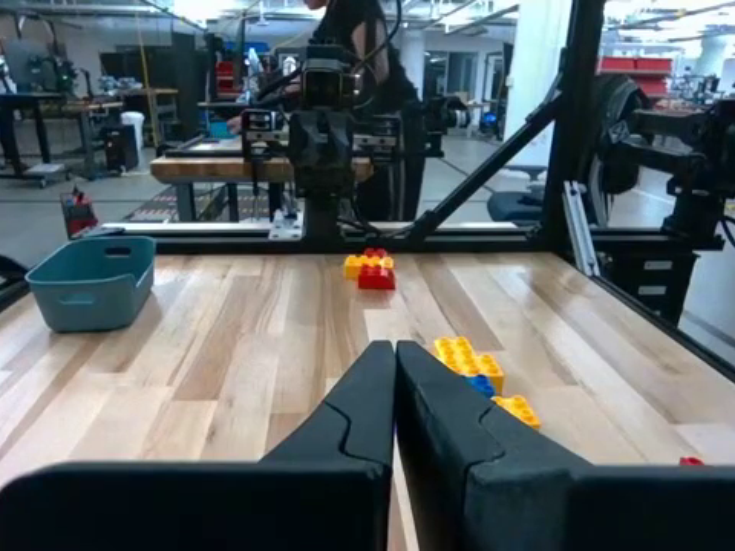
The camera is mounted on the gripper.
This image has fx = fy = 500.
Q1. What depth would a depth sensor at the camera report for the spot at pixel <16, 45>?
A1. 385 centimeters

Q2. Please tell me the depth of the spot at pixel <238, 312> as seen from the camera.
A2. 56 centimeters

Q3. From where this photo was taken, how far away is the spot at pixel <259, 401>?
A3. 40 centimeters

